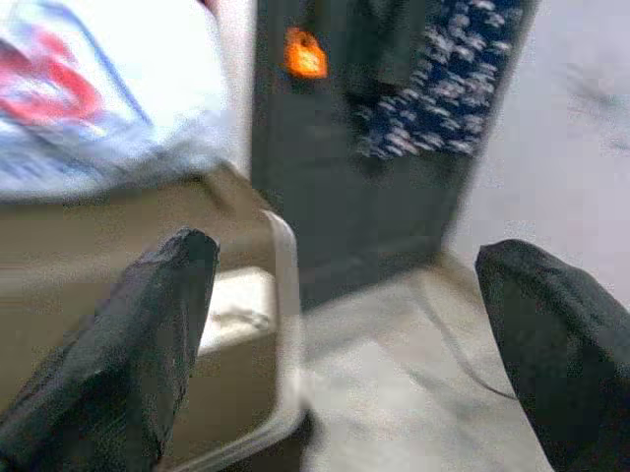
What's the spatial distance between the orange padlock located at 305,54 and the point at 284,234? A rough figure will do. about 550 millimeters
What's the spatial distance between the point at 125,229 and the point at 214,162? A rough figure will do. about 116 millimeters
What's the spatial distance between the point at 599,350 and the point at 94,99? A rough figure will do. about 354 millimeters
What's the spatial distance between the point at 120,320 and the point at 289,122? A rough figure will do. about 816 millimeters
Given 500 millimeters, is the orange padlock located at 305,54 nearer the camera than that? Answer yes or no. no
